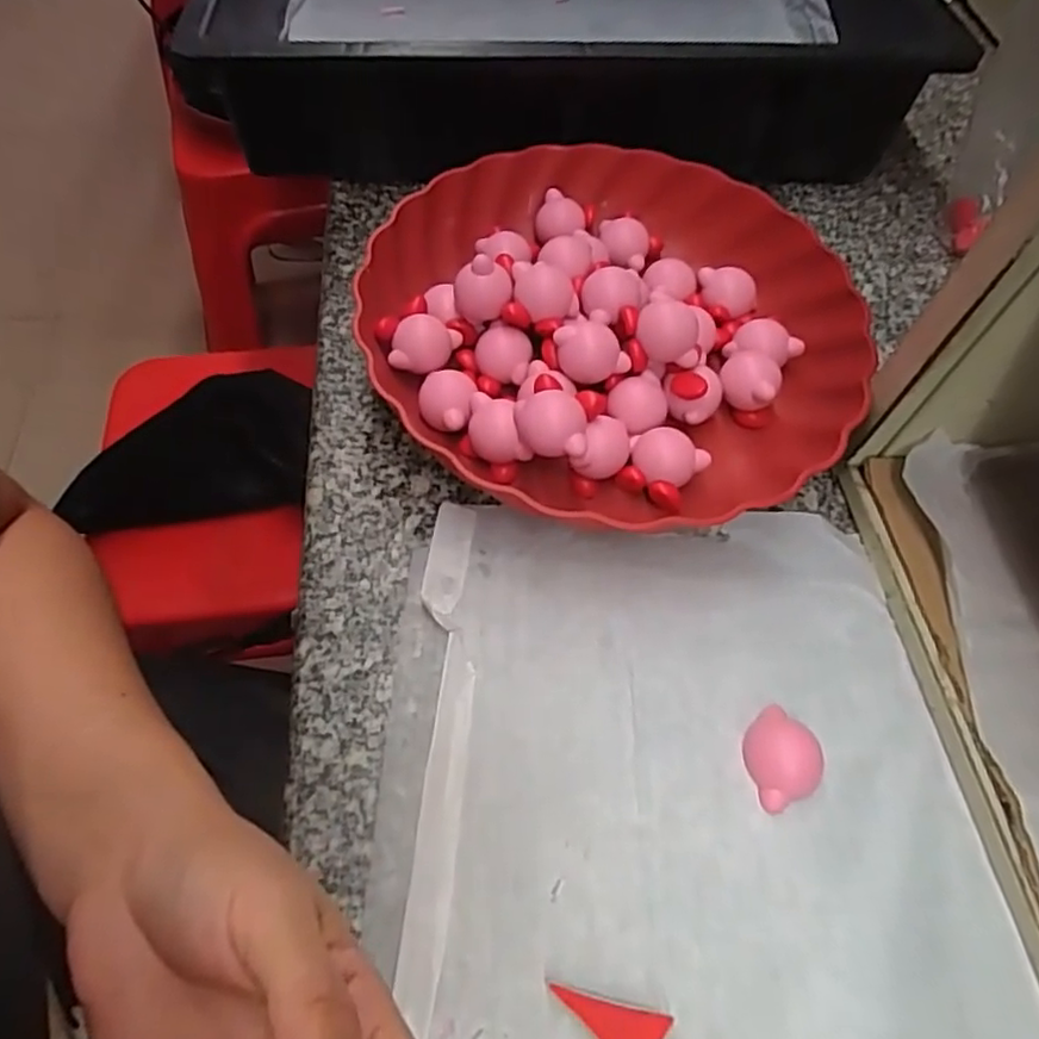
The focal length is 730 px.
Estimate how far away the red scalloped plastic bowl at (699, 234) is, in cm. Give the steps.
Endpoints: (352, 335), (871, 335)
Real size: about 26.7 cm
Size in pixels = 871 - 352 = 519 px
Depth = focal length * real size / size in pixels = 730 * 26.7 / 519 = 37.6 cm
